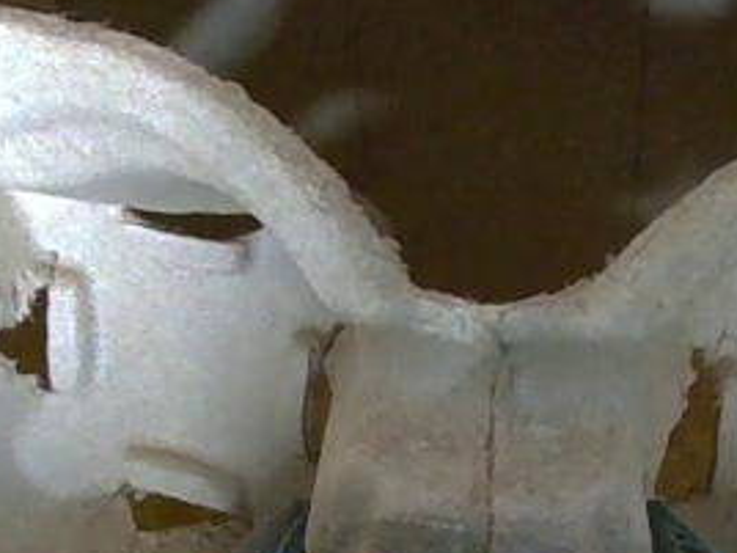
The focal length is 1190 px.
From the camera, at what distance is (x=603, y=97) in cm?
22.8

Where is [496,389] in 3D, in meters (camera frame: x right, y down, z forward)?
(0.013, 0.011, 0.118)

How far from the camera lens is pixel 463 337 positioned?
119mm

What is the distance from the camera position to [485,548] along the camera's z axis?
0.113 meters

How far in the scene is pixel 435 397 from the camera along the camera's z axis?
4.66 inches

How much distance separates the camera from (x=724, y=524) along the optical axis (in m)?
0.150

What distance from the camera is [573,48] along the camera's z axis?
226mm

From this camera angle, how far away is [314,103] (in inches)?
9.33

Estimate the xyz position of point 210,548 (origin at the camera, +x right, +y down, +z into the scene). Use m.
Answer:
(-0.022, 0.038, 0.168)

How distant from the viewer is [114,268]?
15.7 cm

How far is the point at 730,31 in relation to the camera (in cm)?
22.1

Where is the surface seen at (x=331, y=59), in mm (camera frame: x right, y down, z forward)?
(-6, -42, 235)

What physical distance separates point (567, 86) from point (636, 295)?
0.407 feet

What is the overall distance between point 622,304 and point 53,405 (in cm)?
8.7
